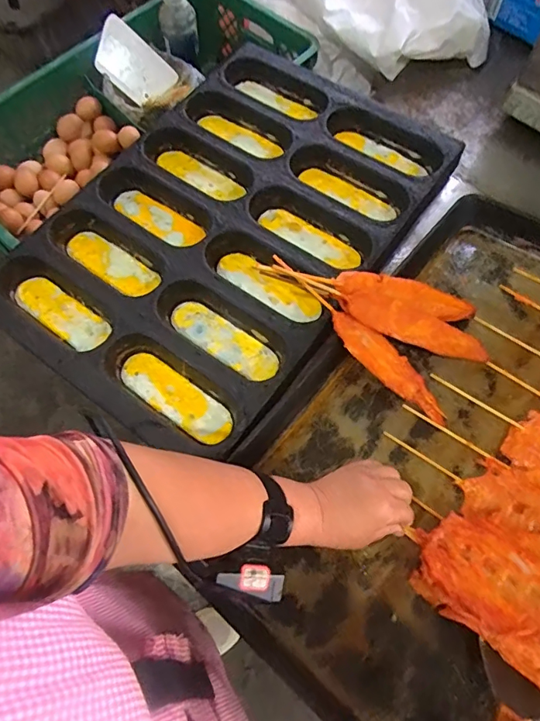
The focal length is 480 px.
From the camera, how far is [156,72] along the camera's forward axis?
3.193 ft

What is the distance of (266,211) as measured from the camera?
2.312ft

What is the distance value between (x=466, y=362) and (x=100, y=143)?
743 mm

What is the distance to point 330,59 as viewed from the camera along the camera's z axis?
3.036ft

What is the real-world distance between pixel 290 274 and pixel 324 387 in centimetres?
14.5

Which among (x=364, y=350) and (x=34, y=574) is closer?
(x=34, y=574)

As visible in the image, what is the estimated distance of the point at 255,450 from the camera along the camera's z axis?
548mm

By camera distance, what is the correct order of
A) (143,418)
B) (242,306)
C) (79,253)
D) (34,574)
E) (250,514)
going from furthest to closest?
(79,253) → (242,306) → (143,418) → (250,514) → (34,574)

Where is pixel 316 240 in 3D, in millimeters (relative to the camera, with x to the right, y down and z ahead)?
(65, -168, 679)

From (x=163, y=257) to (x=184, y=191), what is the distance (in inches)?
5.54

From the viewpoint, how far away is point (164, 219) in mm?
708

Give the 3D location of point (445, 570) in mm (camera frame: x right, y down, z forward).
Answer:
(169, 202, 463)

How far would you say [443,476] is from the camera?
20.91 inches

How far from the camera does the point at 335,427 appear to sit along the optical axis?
22.56 inches

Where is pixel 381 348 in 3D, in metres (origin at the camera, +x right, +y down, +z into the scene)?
(0.130, -0.014, 0.561)

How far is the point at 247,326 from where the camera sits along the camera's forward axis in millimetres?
620

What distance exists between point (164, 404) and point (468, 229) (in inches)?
19.07

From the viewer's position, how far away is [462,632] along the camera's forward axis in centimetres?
45.2

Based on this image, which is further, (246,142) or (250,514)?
(246,142)

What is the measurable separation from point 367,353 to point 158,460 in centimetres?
28.9

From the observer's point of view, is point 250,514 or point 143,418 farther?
point 143,418

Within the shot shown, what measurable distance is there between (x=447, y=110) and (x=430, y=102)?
32 millimetres

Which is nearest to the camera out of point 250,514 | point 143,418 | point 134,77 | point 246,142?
point 250,514
